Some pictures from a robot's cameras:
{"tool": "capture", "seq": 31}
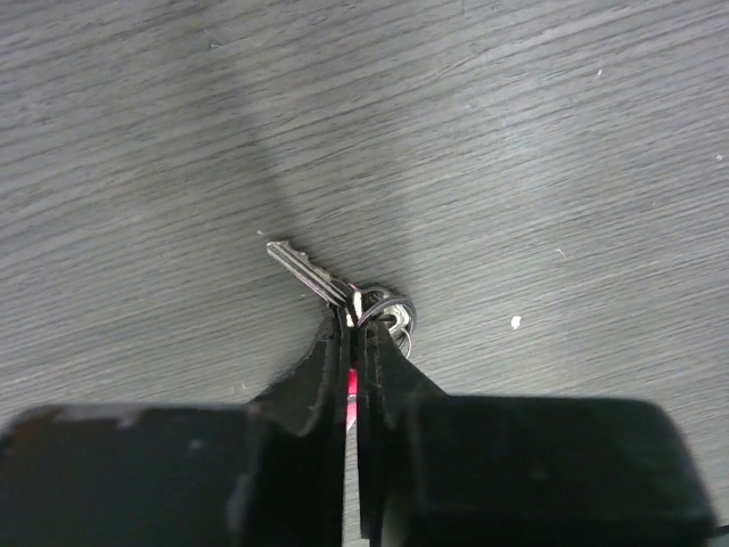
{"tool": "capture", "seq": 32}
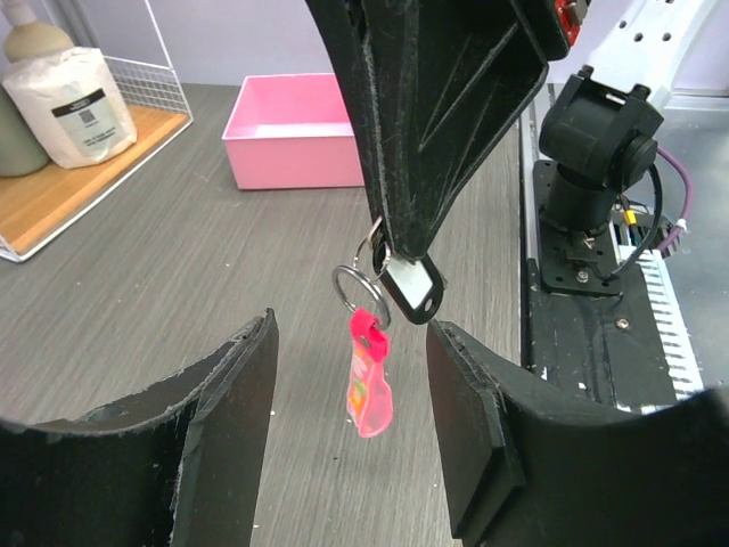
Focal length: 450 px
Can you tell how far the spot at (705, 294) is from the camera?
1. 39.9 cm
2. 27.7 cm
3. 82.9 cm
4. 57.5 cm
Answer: 1
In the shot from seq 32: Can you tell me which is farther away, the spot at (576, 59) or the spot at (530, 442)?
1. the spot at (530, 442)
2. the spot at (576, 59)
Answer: 2
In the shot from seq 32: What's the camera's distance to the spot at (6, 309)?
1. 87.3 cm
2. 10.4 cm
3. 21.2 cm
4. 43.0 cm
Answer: 4
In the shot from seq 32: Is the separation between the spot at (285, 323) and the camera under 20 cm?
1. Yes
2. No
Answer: 2
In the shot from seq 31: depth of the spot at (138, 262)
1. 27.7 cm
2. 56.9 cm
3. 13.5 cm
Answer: 3
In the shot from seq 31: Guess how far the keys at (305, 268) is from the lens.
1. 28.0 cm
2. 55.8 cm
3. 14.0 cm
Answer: 3
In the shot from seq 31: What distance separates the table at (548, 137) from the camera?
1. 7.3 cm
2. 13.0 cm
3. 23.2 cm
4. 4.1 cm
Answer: 2
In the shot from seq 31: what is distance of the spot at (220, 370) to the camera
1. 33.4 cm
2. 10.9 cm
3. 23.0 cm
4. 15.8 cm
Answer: 4
